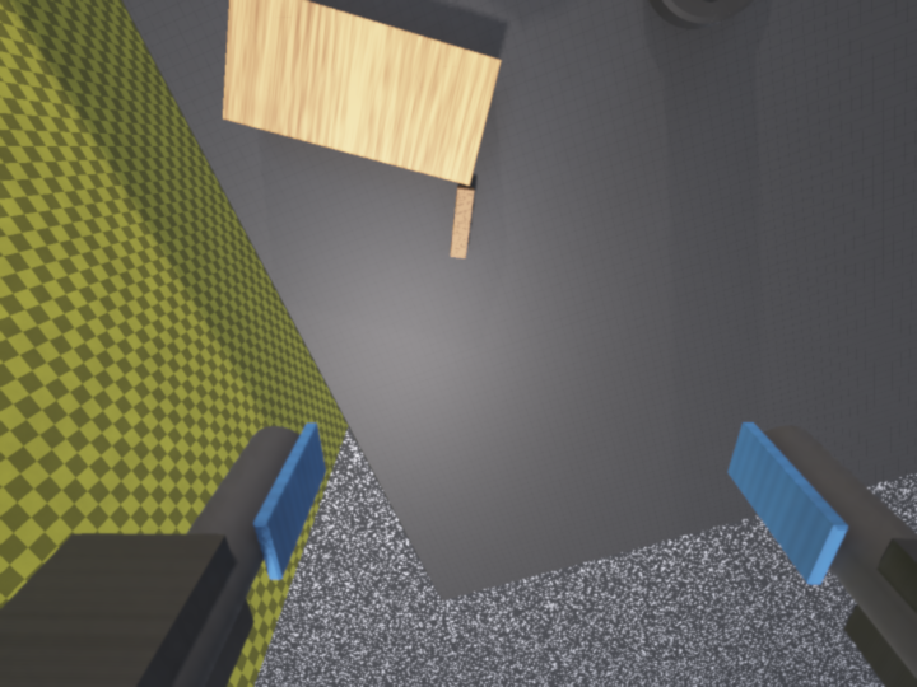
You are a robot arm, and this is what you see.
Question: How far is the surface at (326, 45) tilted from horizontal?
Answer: About 0 deg

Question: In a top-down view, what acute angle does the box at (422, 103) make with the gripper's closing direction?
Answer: About 16 deg

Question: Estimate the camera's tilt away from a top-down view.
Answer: About 23 deg

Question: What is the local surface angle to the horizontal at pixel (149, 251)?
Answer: About 90 deg

